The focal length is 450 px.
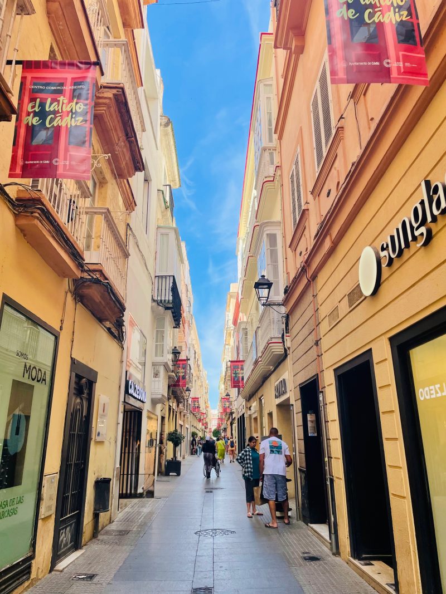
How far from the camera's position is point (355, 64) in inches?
157

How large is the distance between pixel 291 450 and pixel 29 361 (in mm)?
11057

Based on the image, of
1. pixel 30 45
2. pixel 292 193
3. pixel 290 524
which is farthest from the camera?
pixel 292 193

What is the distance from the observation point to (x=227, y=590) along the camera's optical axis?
17.0 ft

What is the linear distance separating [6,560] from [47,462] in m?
1.33

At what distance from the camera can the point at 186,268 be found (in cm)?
4403

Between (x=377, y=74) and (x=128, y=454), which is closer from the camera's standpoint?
(x=377, y=74)

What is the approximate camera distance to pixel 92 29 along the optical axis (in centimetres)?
683

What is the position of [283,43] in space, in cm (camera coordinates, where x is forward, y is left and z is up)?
(962, -130, 547)

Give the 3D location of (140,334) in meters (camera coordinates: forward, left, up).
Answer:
(13.74, 2.53, -1.15)

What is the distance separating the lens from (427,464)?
4234 millimetres

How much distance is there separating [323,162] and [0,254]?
5.27 meters

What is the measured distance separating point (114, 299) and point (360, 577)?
556 centimetres

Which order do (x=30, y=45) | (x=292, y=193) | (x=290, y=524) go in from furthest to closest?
1. (x=292, y=193)
2. (x=290, y=524)
3. (x=30, y=45)

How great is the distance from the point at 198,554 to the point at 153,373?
1233 centimetres

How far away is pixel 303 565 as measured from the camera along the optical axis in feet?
19.9

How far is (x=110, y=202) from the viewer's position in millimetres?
9297

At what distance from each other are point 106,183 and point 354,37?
629 cm

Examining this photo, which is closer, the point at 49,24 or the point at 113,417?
the point at 49,24

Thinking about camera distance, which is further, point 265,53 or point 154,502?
point 265,53

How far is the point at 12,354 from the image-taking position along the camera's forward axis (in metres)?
4.90

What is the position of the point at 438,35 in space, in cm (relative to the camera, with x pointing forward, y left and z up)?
(370, -179, 217)

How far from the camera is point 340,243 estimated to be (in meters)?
6.65
